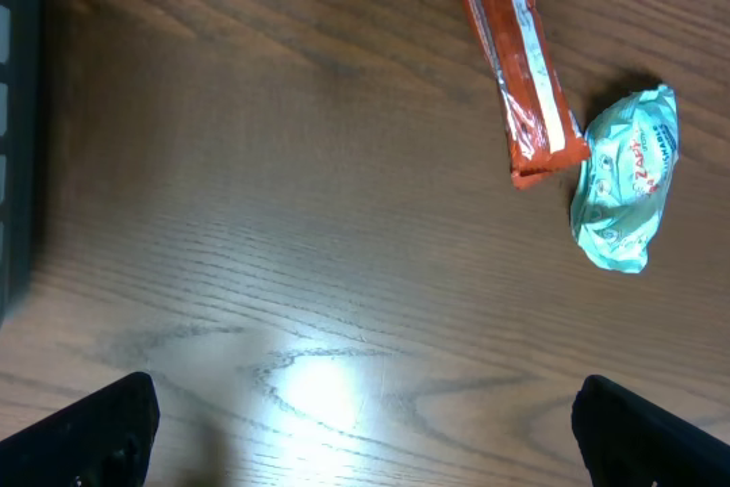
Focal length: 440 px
Tell the distance of the fingers tips to the teal packet at pixel [625, 180]. I need it in cm. Just the number.
=> 25.7
to point at the orange-white packet at pixel [546, 141] how must the gripper move in left right and up down
I need it in cm.
=> right: 11.5, up: 1.0
How far ahead, along the approach direction, is the orange-white packet at pixel [546, 141] from the gripper fingers? I need it in cm. Just the number.
=> 20.3
